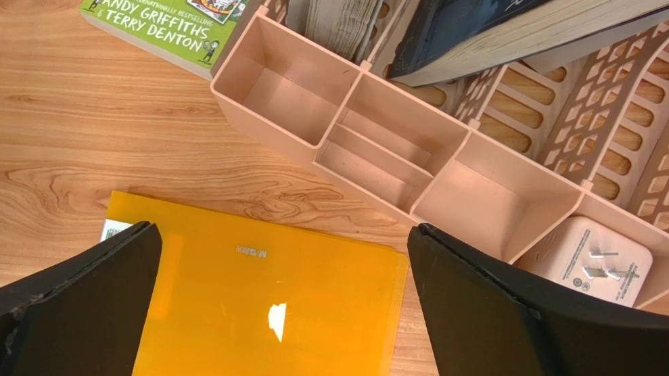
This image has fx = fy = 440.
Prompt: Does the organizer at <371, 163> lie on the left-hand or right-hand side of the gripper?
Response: right

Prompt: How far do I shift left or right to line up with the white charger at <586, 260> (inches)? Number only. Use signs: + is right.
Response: +8.2

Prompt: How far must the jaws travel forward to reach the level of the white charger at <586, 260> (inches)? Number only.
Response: 2.5

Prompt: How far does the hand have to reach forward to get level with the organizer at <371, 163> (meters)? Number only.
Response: 0.155

